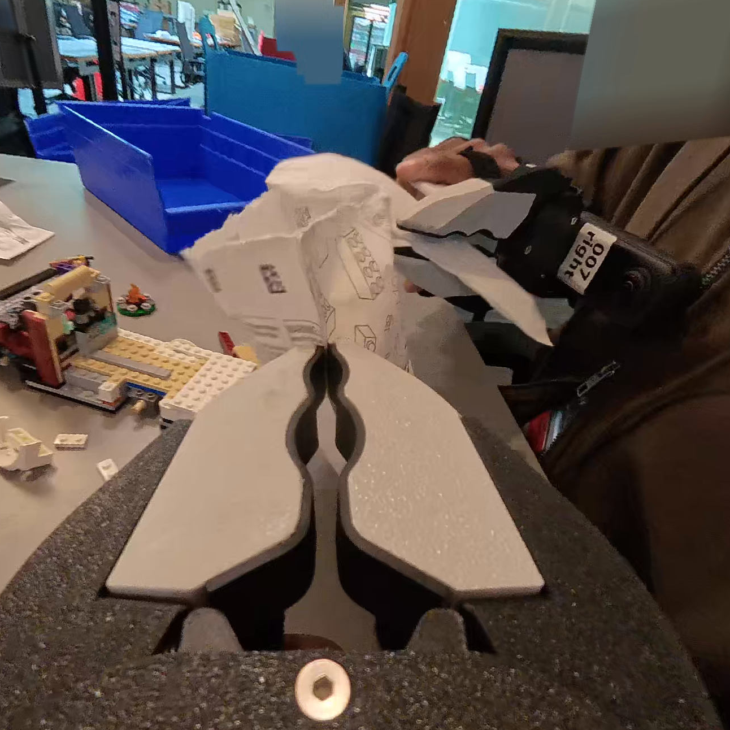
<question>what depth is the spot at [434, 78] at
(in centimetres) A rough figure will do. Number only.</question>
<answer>171</answer>
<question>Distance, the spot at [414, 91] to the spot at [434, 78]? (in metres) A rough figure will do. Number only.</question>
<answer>0.08</answer>
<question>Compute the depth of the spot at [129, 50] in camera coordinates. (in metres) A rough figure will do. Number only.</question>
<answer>4.36</answer>
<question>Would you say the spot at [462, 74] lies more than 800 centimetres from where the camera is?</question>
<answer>no</answer>
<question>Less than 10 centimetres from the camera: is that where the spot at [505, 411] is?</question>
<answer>no</answer>
